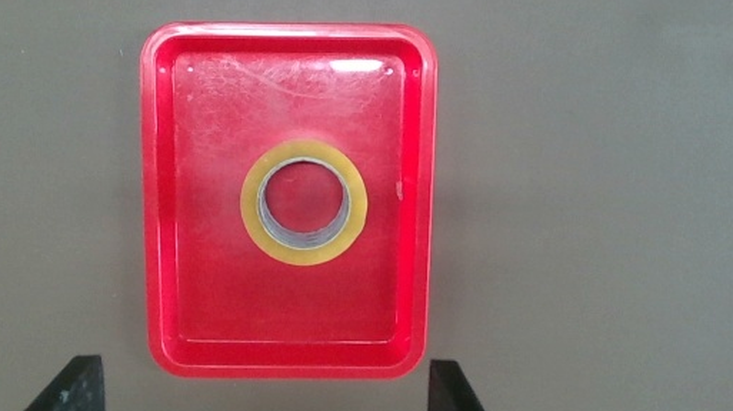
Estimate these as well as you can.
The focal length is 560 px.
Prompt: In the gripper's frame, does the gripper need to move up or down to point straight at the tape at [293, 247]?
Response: Move the gripper down.

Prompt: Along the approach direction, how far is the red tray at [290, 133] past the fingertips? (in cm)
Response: That'd be 37.3 cm.

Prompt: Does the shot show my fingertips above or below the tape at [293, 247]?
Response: In the shot, the fingertips are below the tape at [293, 247].

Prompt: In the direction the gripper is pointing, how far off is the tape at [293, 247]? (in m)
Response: Something like 0.326 m.

